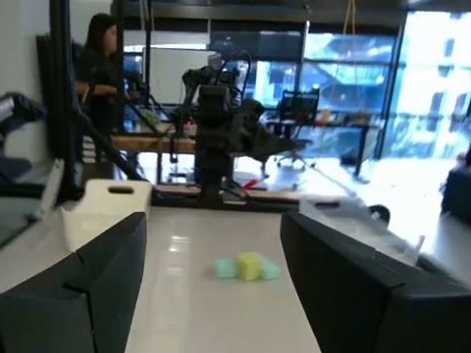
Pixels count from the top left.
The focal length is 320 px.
[INFO] the yellow-green block at 248,259 fingertip range: 41.4 centimetres
